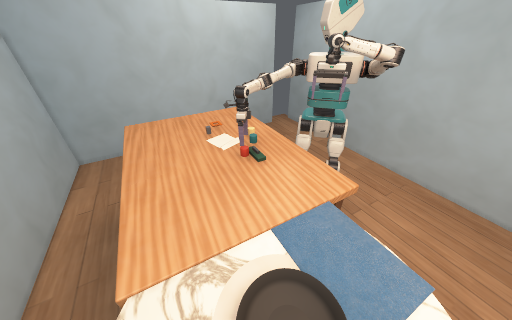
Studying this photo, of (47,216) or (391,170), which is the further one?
(391,170)

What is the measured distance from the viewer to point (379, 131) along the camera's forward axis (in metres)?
2.284

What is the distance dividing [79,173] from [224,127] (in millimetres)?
2039

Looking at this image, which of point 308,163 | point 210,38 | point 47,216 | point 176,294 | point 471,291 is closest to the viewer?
point 176,294

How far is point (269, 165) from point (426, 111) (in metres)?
1.777

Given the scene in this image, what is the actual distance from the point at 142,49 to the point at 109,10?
1.304 ft

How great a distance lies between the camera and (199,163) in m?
1.099

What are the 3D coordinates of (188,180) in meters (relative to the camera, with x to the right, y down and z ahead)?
(-0.335, 0.102, 0.972)

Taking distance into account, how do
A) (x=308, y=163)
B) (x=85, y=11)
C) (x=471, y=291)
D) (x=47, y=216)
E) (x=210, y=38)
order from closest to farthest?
(x=308, y=163) < (x=471, y=291) < (x=47, y=216) < (x=85, y=11) < (x=210, y=38)

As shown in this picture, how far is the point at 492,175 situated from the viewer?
62.00 inches

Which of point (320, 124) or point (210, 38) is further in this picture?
point (210, 38)

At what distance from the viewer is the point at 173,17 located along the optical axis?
2.216 metres

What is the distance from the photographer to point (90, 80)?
2130 millimetres

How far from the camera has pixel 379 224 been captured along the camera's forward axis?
1.645m

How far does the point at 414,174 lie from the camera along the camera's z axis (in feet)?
6.820

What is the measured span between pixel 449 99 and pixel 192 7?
2.749 m

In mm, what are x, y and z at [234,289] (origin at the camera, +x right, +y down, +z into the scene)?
(-62, 372, 564)

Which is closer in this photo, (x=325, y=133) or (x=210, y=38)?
(x=325, y=133)

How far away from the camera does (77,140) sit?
7.626 feet

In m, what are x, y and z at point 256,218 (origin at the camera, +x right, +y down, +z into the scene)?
(0.002, 0.229, 0.767)

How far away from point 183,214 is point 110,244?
3.906ft

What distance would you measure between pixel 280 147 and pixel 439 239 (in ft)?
4.827

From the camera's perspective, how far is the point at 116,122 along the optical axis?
2428 millimetres
